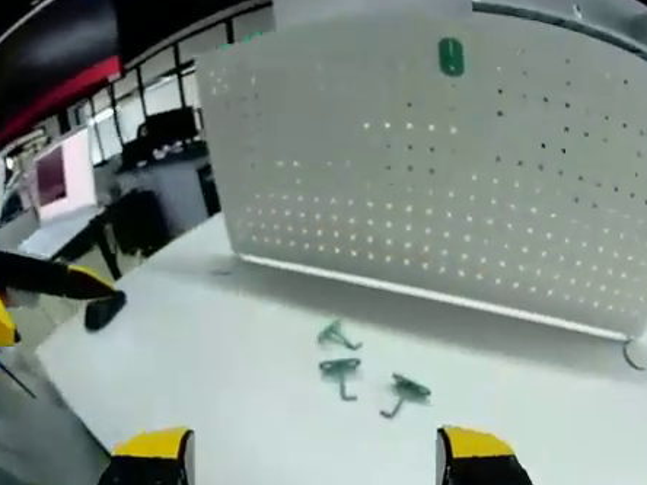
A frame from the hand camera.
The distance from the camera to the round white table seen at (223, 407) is 28 cm.
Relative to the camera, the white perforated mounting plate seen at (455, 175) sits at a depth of 33 cm.
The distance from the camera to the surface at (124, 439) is 23 cm.
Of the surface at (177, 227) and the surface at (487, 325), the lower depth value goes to the surface at (487, 325).
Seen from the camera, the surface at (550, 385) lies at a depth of 25 cm.
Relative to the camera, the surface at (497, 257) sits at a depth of 34 cm.
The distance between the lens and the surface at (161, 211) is 248 cm.
